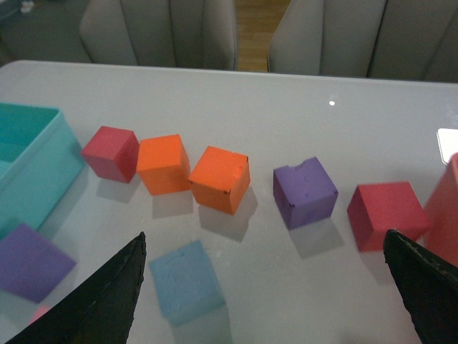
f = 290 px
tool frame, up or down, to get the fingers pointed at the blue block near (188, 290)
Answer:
Down.
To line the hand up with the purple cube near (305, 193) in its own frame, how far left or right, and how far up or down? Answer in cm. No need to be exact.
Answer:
Right by 8 centimeters; down by 12 centimeters.
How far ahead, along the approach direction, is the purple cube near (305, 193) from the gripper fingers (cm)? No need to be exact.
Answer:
21 centimeters.
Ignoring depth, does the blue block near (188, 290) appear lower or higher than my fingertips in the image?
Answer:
Lower.
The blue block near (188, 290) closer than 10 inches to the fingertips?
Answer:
Yep.
